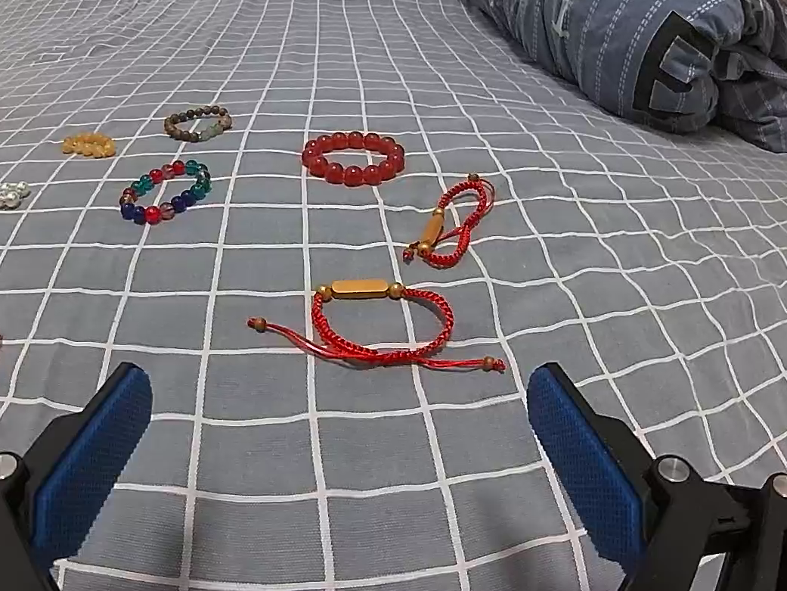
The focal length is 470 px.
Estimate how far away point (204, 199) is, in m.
0.297
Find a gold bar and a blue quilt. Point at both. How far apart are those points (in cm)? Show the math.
Gold bar: pixel (342, 288), depth ≈ 23.9 cm
Blue quilt: pixel (673, 35), depth ≈ 35.4 cm
Offset across the image ≈ 40.9 cm
Depth offset = 35.4 - 23.9 = 11.5 cm
Distance = √(offset across the image² + depth offset²) = √(40.9² + 11.5²) = 42.5 cm
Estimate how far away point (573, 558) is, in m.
0.130
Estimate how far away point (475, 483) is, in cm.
16.2
